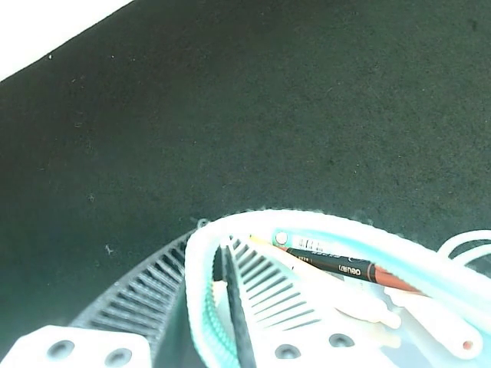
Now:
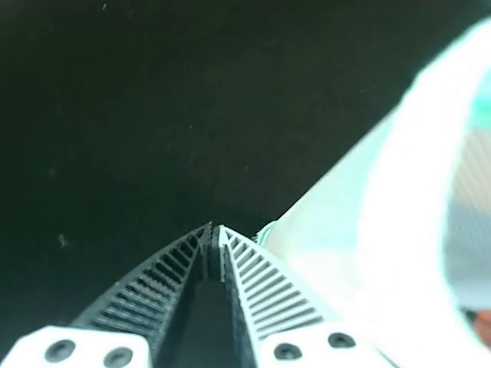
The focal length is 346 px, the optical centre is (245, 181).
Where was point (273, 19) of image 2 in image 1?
[277, 29]
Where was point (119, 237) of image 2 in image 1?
[169, 230]
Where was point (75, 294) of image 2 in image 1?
hidden
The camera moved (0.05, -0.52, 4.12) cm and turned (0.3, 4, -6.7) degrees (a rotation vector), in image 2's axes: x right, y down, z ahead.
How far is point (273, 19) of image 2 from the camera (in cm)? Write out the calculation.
In image 1: (277, 29)
Lens distortion: small
Without the rotation = (277, 29) rotated by (-0.3, -4, 6.7) degrees = (270, 35)
Shift in y = 35 - 19 = 16 px
Pixels from centre = 35 - 181 = -146 px
Depth = (focal length * move down - pixels from centre * move ahead) / shift = (346 * (-0.52) - (-146) * 4.12) / 16 = (-179.92 - (-601.52)) / 16 = 421.6 / 16 = 26.4 cm
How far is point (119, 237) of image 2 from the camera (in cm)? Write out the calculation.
In image 1: (169, 230)
Lens distortion: small
Without the rotation = (169, 230) rotated by (-0.3, -4, 6.7) degrees = (138, 222)
Shift in x = 138 - 119 = 19 px
Pixels from centre = 138 - 245 = -107 px
Depth = (focal length * move right - pixels from centre * move ahead) / shift = (346 * 0.05 - (-107) * 4.12) / 19 = (17.3 - (-440.84)) / 19 = 458.14 / 19 = 24.1 cm
